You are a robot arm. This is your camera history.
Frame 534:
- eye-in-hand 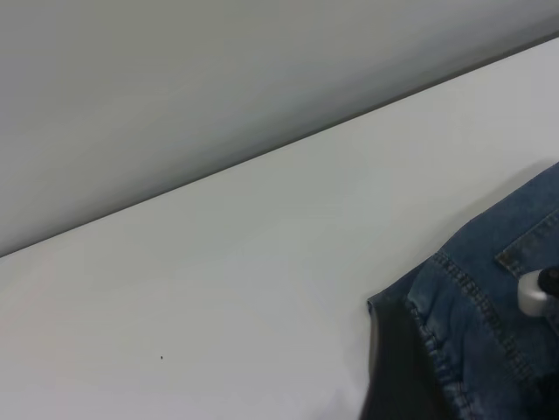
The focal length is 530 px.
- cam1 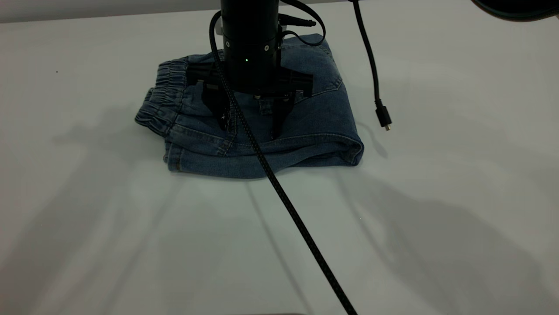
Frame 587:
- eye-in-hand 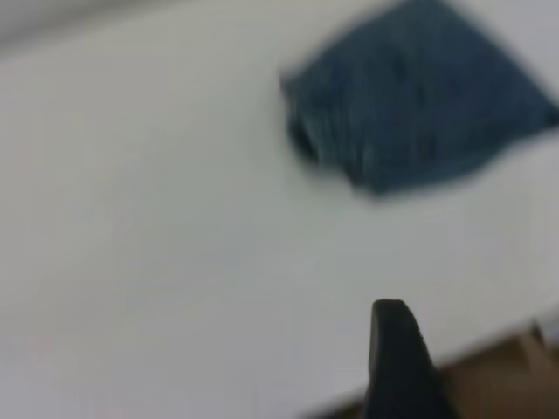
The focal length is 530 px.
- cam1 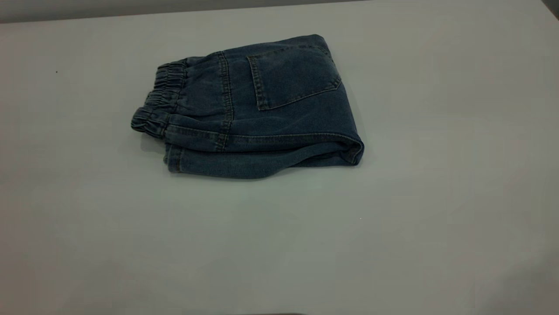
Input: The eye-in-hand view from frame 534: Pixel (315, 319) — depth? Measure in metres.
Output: 0.466 m
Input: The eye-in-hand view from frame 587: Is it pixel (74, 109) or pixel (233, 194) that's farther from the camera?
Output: pixel (74, 109)
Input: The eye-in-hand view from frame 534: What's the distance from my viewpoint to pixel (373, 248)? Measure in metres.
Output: 0.486 m
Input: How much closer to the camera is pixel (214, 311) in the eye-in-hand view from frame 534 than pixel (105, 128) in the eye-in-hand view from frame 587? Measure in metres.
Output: 0.126 m
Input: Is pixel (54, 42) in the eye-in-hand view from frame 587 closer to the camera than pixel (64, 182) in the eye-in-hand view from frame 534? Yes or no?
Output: no
